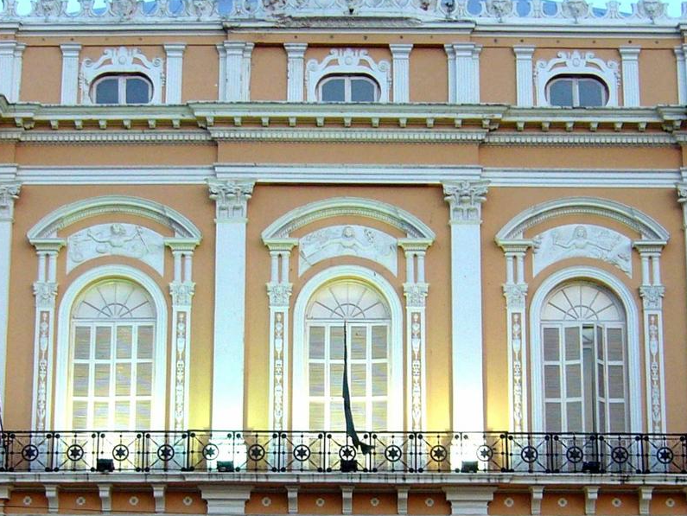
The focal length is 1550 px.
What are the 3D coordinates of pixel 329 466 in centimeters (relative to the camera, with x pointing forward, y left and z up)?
(2532, 23, -343)

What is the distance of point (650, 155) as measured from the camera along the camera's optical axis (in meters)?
27.0

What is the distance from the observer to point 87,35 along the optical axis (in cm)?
2762

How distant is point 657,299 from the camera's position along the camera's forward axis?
2640 cm

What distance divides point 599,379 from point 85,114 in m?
9.87

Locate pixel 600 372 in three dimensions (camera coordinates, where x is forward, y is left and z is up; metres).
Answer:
(26.36, -4.40, -1.97)

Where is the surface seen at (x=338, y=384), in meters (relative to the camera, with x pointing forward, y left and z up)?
(26.11, 0.09, -2.14)

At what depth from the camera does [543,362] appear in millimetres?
26371

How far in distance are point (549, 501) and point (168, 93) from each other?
9673 mm

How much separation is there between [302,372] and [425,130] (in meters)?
4.65

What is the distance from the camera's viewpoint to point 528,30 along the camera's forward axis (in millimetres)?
27536

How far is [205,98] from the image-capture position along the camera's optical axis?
27.2m

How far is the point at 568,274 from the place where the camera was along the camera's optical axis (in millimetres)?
26570

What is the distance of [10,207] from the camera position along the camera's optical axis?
2674 centimetres

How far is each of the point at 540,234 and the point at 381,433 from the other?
455 centimetres

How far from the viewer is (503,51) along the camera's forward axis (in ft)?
90.4

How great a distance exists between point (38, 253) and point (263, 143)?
429 cm

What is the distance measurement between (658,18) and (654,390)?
22.0ft
